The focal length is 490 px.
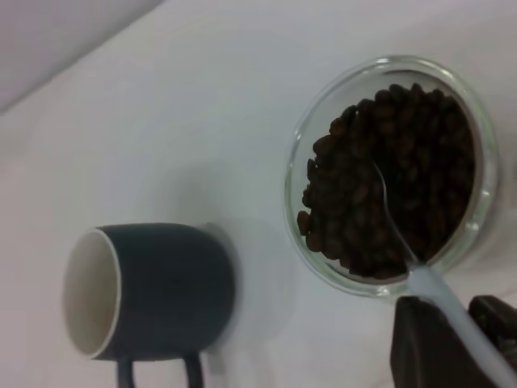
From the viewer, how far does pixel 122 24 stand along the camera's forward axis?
493mm

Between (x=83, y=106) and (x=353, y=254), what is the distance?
0.439 m

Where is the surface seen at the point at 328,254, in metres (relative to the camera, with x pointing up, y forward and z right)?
(-0.022, 0.195, 0.029)

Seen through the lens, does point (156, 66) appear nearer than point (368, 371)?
No

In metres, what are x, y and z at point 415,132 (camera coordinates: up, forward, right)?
(0.024, 0.183, 0.059)

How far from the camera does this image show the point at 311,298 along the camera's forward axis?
0.957 ft

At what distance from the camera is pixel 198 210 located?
379 mm

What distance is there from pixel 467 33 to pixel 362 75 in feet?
0.284

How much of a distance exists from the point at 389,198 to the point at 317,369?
0.139 metres

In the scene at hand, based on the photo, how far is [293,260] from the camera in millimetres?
305

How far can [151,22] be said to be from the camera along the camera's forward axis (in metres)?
0.461

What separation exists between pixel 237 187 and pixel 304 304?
0.099 metres

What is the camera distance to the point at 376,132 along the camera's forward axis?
195mm

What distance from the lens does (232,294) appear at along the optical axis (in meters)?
0.338

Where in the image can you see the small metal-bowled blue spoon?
[436, 292]

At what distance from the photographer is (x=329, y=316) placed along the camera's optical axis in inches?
11.08

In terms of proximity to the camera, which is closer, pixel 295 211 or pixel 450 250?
pixel 450 250

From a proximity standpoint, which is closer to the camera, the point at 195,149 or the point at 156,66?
the point at 195,149
